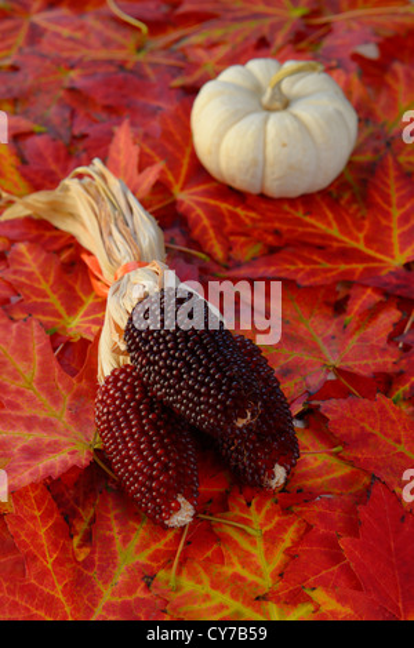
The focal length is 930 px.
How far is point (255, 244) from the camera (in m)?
0.457
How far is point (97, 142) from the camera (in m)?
0.501
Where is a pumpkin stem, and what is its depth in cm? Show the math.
Location: (276, 80)
Opposite edges: (262, 106), (308, 61)
Apparent span = √((308 − 262)² + (106 − 61)²) = 64 px
Actual span ≈ 3.2 cm
Distance = focal length × actual span / apparent span = 930 × 3.2 / 64 = 46.5 cm
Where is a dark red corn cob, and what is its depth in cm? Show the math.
Location: (148, 448)
Opposite edges: (111, 374), (184, 523)
Apparent span = √((184 − 111)² + (523 − 374)²) = 166 px
Actual span ≈ 6.3 cm
Distance = focal length × actual span / apparent span = 930 × 6.3 / 166 = 35.3 cm
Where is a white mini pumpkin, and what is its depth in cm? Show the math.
Location: (273, 127)
Opposite edges: (191, 122), (356, 134)
Apparent span = √((356 − 191)² + (134 − 122)²) = 165 px
Actual span ≈ 8.1 cm
Distance = focal length × actual span / apparent span = 930 × 8.1 / 165 = 45.7 cm
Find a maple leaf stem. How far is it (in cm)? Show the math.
Location: (177, 559)
Opposite edges: (171, 589), (186, 524)
Apparent span = √((186 − 171)² + (589 − 524)²) = 67 px
Actual span ≈ 2.5 cm
Distance = focal length × actual span / apparent span = 930 × 2.5 / 67 = 34.7 cm
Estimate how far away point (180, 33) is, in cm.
56.9
